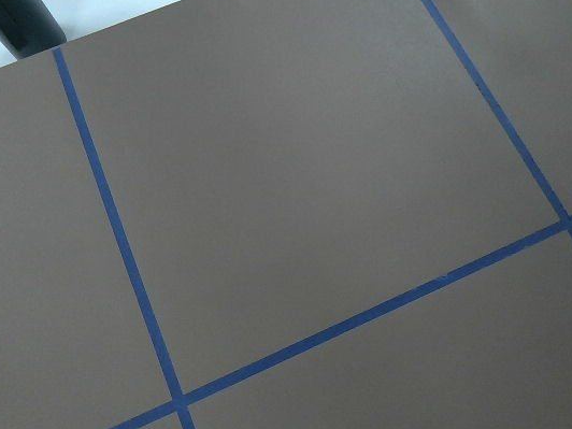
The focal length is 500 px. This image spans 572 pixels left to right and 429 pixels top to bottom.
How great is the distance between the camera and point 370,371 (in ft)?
1.455

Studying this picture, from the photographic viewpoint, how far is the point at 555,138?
0.505 metres

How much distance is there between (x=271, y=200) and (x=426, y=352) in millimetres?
200

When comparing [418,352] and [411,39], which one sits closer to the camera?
[418,352]

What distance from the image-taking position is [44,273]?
472 millimetres

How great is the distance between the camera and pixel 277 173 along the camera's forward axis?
49.9 cm

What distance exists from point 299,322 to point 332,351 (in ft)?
0.128

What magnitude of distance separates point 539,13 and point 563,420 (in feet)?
1.380

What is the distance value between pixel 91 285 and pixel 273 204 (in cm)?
18.7

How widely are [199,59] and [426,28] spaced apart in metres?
0.250

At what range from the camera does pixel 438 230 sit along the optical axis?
47.9 cm

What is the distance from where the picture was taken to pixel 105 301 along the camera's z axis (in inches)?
18.27

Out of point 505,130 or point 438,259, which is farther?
point 505,130

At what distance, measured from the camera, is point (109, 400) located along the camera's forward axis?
0.439 metres

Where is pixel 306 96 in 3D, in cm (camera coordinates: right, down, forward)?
(2.2, -12.4, 52.4)

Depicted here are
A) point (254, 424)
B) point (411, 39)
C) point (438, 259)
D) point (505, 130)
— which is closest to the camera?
point (254, 424)

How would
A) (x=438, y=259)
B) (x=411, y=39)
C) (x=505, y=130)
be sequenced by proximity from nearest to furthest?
(x=438, y=259)
(x=505, y=130)
(x=411, y=39)

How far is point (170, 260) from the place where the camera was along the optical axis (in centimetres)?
47.5

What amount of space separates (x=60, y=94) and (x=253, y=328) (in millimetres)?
319

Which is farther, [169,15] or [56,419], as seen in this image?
[169,15]

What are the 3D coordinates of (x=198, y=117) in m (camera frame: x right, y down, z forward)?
(-0.091, -0.100, 0.518)

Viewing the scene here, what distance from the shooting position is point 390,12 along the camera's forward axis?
0.554m

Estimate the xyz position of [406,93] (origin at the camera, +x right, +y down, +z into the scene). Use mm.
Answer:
(127, -128, 524)
